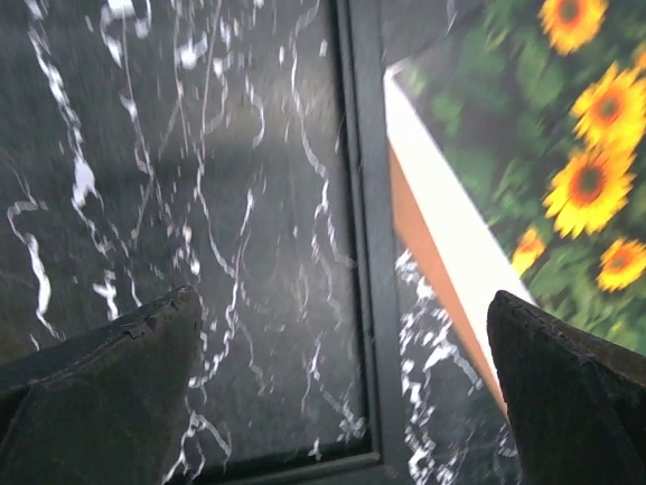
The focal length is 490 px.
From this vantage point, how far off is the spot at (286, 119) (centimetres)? 31.1 cm
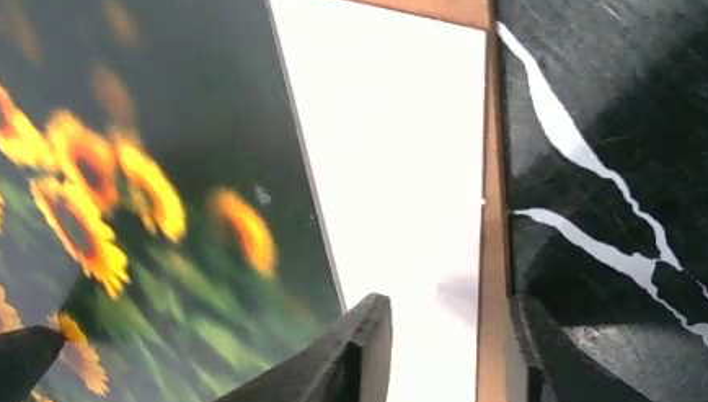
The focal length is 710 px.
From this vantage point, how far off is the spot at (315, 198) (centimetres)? 17.0 cm
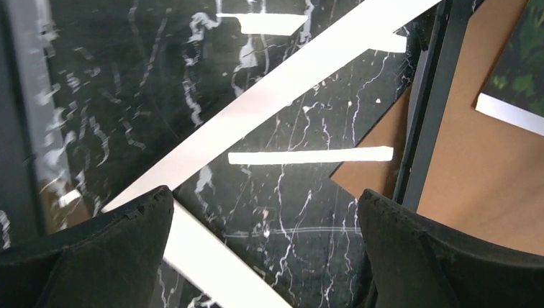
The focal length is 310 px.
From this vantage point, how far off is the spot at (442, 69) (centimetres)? 24.8 cm
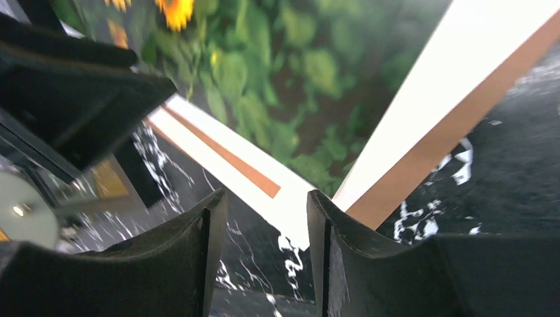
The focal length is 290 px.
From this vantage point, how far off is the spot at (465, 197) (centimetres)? 17.1 cm
